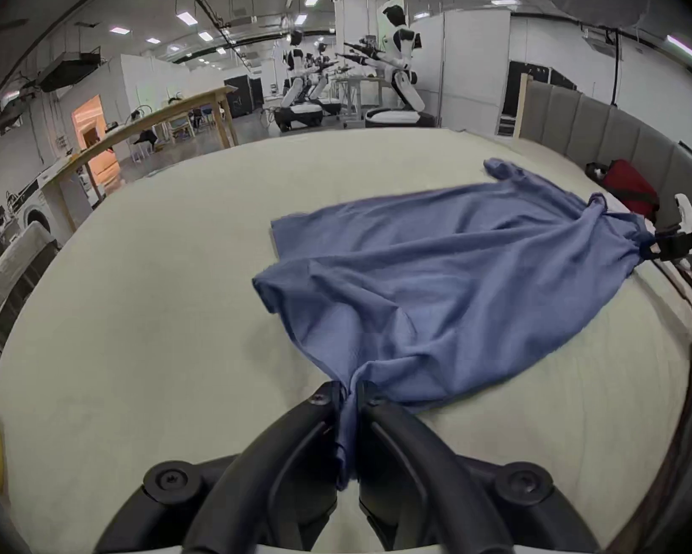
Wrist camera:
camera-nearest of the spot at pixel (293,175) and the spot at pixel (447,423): the spot at pixel (447,423)
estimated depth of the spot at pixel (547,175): 0.505 m
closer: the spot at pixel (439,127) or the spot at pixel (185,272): the spot at pixel (185,272)
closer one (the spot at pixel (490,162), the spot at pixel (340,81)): the spot at pixel (490,162)
